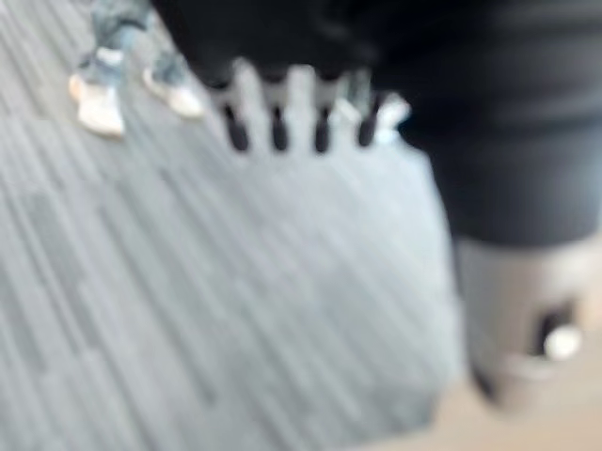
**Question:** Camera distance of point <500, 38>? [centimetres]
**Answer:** About 11.6 cm.

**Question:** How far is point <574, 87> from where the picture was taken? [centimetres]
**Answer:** About 12.2 cm.

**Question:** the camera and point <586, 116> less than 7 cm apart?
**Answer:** No.

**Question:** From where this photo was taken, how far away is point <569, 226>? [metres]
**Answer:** About 0.146 m.

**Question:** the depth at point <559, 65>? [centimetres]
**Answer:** About 11.8 cm.

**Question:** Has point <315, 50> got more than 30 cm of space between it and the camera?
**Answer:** No.

